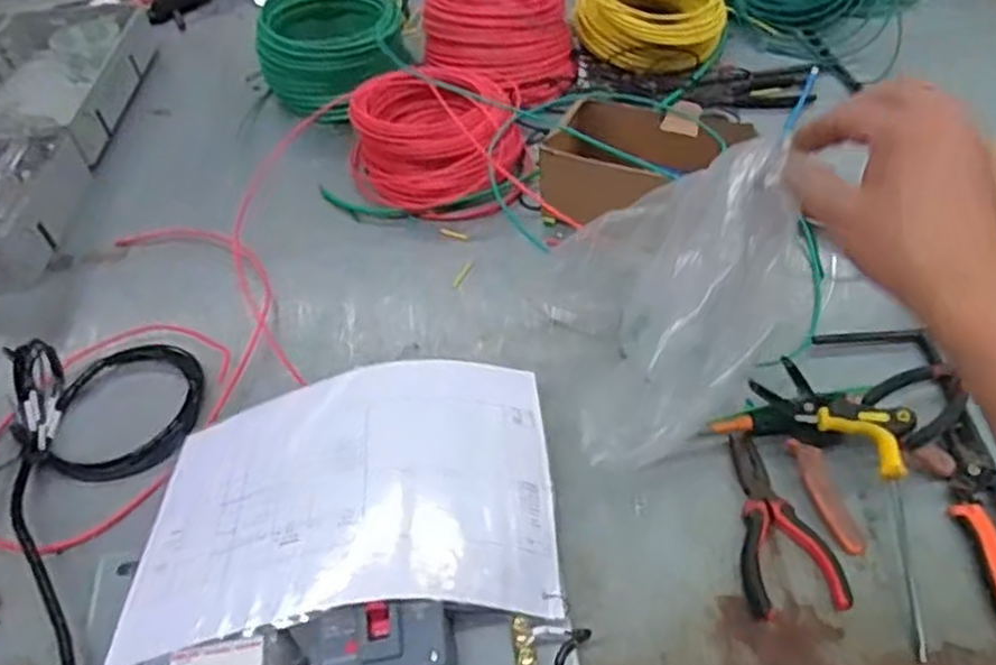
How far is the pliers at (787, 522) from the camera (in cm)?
57.6
